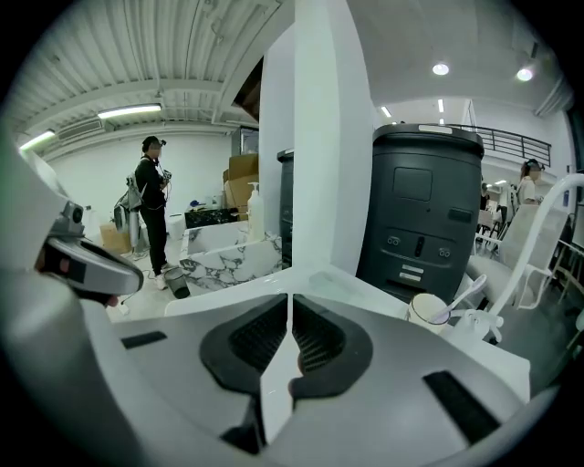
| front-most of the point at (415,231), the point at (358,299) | the point at (358,299) |
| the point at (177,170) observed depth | 103.1 inches |
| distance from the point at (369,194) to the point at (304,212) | 11.1 inches |
